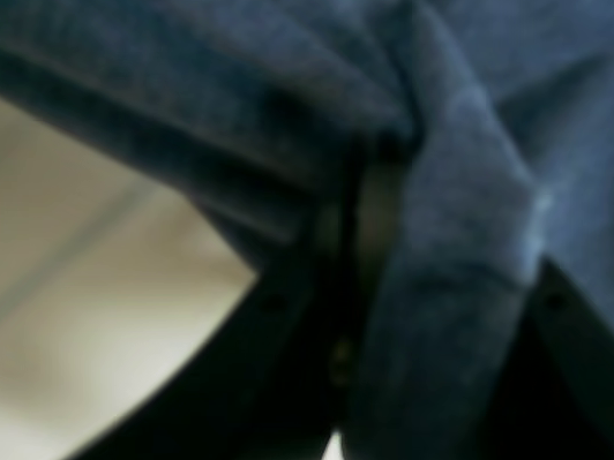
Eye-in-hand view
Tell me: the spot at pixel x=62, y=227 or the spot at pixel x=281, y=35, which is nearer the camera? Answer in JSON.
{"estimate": "spot at pixel x=281, y=35"}
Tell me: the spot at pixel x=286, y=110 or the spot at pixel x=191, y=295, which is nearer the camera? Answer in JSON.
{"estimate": "spot at pixel x=286, y=110"}
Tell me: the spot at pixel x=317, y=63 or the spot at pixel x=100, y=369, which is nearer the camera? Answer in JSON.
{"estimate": "spot at pixel x=317, y=63"}
